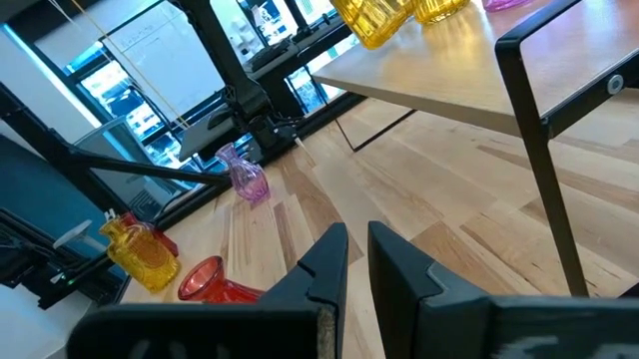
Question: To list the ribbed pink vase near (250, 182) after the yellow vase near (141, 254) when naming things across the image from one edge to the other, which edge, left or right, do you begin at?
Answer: left

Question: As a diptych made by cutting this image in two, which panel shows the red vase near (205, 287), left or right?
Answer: left

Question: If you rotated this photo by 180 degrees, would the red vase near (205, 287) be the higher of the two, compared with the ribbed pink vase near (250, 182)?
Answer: yes

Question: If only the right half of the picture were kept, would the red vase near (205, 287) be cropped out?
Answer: yes

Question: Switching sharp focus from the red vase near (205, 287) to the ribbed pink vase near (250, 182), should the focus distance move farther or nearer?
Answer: farther

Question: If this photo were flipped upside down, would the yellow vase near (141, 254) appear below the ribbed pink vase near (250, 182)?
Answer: no

